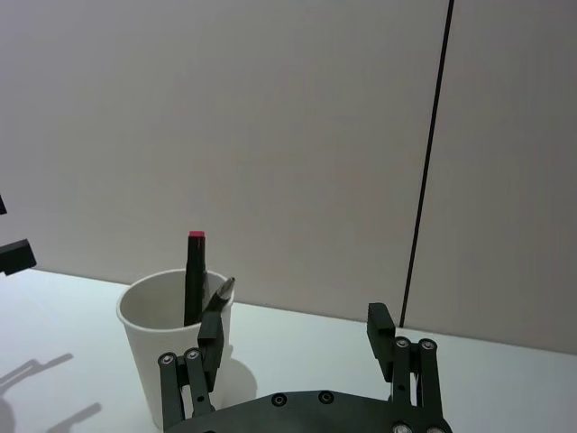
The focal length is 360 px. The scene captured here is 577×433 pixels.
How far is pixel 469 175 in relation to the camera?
1.110 feet

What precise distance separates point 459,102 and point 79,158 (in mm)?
433

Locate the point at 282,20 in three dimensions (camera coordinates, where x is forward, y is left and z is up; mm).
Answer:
(327, 4, 182)

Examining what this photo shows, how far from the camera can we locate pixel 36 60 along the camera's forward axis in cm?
40.4

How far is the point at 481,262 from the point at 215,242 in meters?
0.302

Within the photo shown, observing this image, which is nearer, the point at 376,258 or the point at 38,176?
the point at 376,258

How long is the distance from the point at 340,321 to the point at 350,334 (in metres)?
0.025

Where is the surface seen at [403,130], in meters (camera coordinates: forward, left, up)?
(0.337, -0.111, 0.082)

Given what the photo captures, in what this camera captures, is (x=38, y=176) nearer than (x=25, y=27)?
No

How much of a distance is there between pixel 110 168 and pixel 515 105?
1.437ft

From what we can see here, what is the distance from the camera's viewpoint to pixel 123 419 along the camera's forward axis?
296 millimetres

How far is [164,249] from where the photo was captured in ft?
1.524

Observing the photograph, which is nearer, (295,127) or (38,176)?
(295,127)

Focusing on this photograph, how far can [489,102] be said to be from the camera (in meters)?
0.311

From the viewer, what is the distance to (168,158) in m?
0.411

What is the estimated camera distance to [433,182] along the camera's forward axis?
34.9 centimetres

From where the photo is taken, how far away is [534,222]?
34.0 centimetres

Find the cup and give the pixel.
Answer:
[154,362]
